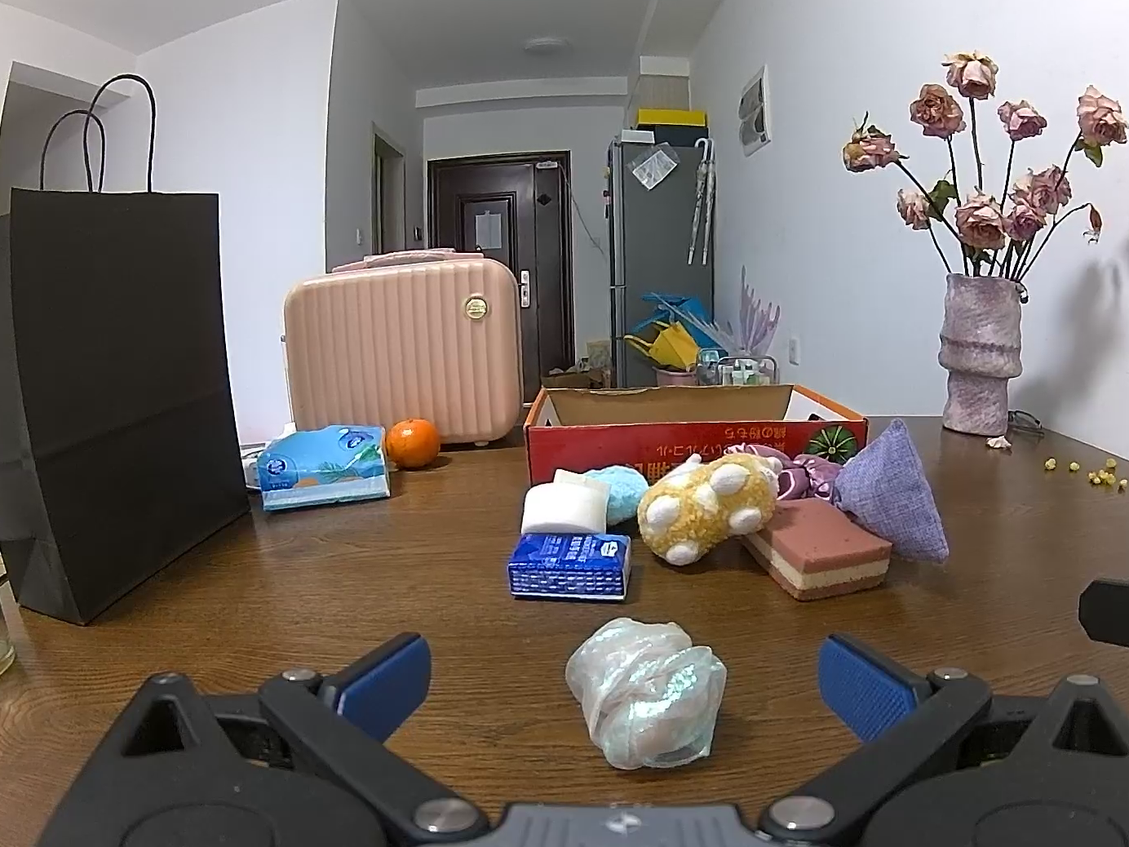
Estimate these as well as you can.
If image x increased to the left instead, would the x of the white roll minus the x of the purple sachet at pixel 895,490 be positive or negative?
Positive.
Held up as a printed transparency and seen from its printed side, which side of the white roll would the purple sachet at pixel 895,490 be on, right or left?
Right.
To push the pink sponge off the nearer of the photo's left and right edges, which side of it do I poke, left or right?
Left.
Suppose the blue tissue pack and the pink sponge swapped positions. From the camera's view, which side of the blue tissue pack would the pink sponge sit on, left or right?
Left.
